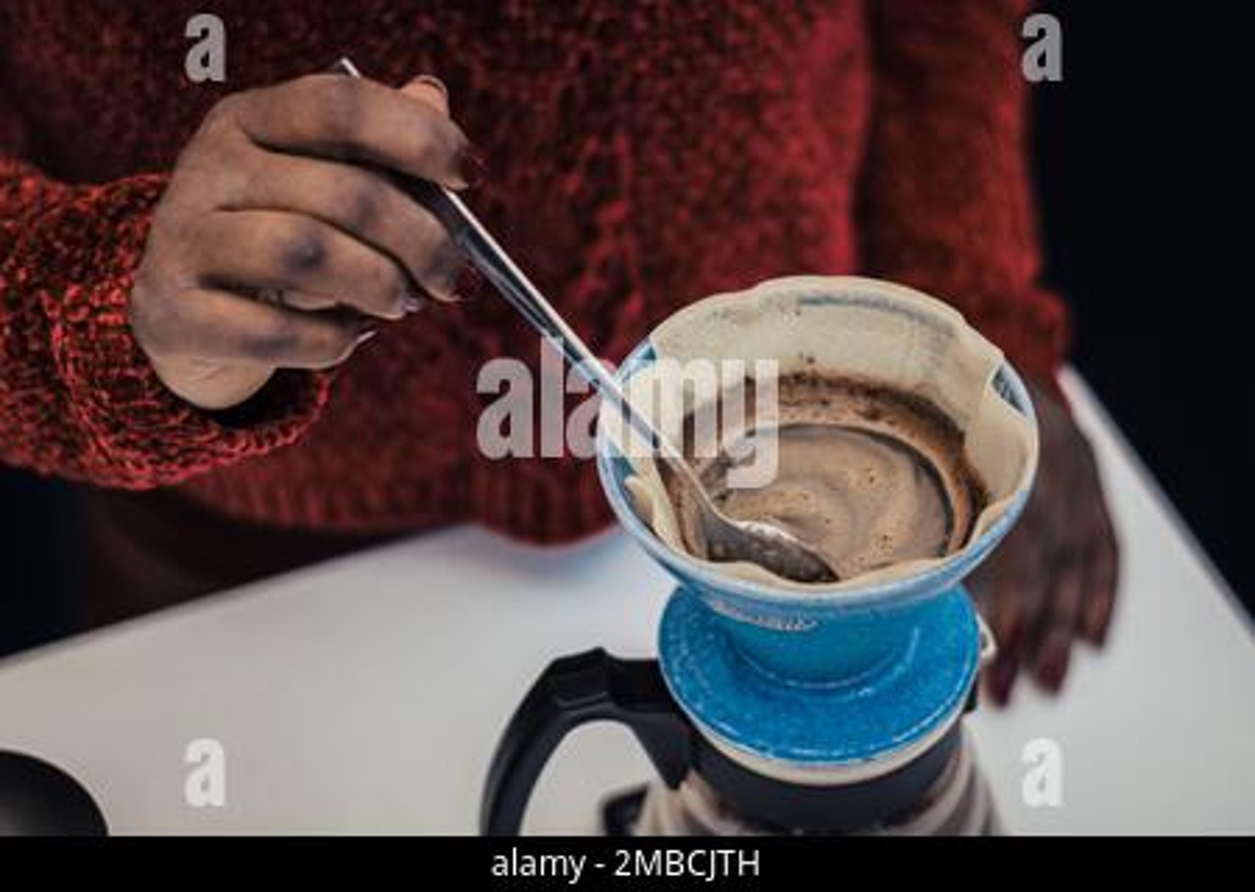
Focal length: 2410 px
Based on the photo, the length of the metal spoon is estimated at 17.0 centimetres.
